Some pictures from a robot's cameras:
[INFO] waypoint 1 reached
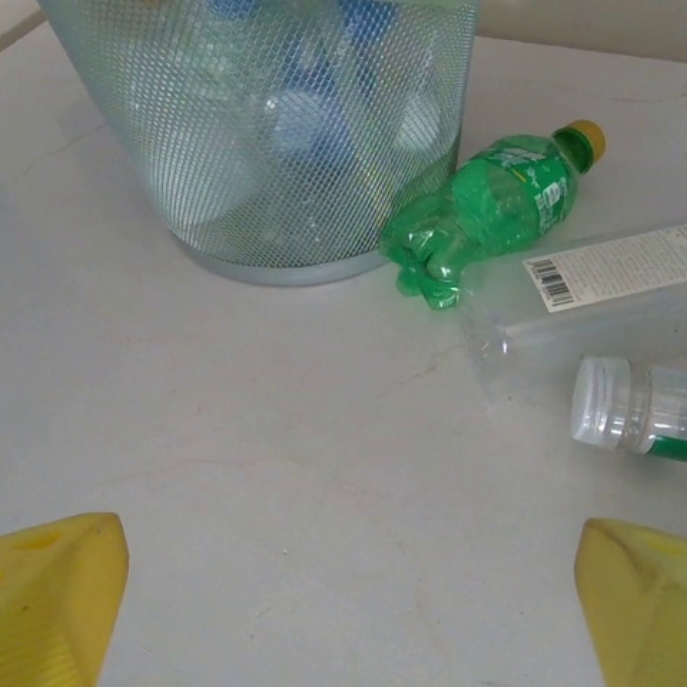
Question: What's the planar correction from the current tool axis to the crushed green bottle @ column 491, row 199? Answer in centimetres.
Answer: That's 7.5 cm to the right and 0.6 cm up.

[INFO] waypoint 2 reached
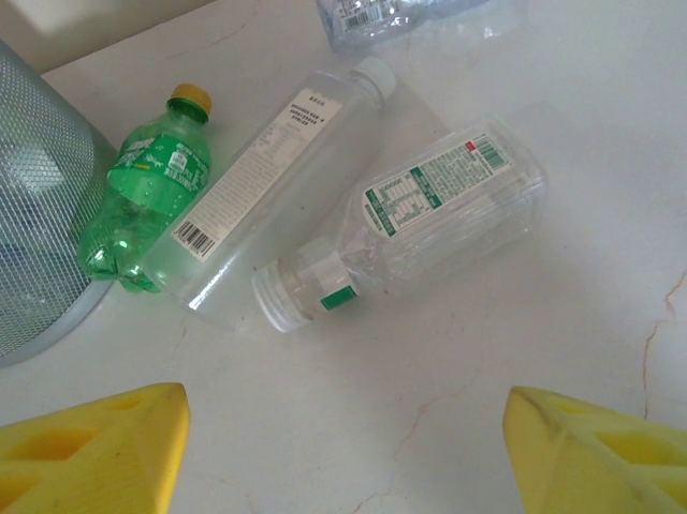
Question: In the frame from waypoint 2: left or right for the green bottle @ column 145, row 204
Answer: My answer: left.

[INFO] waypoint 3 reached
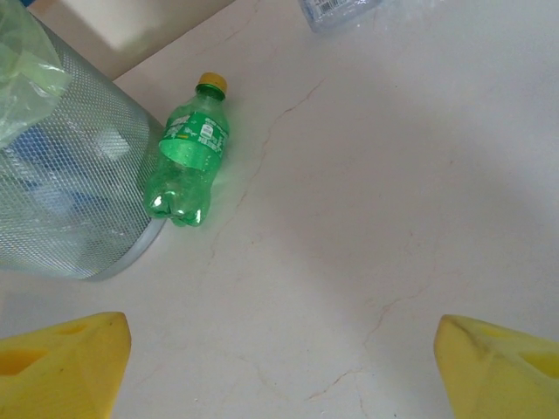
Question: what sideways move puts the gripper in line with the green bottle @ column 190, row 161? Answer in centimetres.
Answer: About 8.3 cm to the left.

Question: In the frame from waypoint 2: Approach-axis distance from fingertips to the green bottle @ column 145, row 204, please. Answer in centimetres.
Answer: About 18.9 cm, forward only.

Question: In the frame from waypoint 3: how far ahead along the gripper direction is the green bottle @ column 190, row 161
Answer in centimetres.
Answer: Approximately 23.2 cm.

